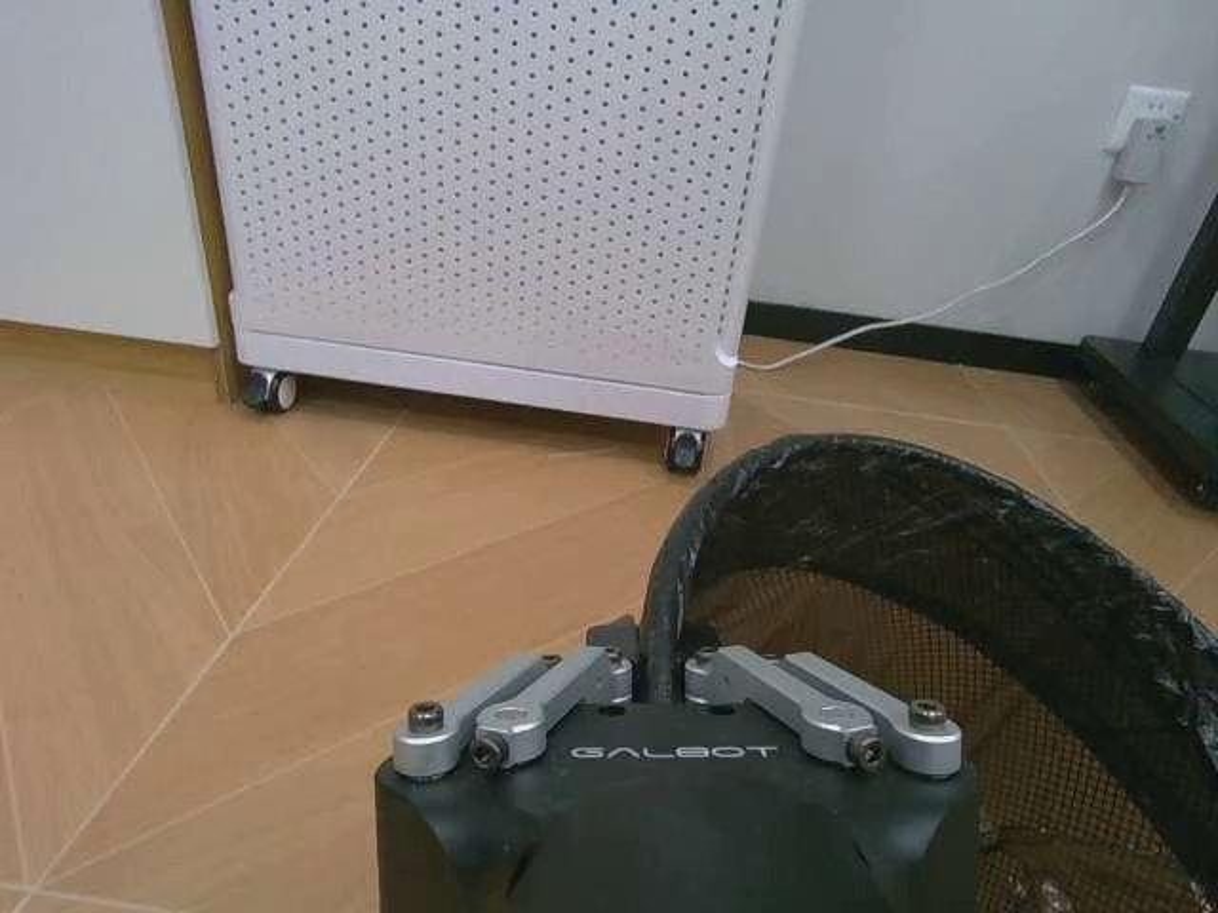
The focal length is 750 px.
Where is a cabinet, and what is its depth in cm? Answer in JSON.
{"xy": [495, 191], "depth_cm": 71.7}
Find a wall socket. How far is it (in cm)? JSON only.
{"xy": [1144, 126], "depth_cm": 102.8}
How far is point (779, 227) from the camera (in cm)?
118.2
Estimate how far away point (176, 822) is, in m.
0.43
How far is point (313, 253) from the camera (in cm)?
77.1
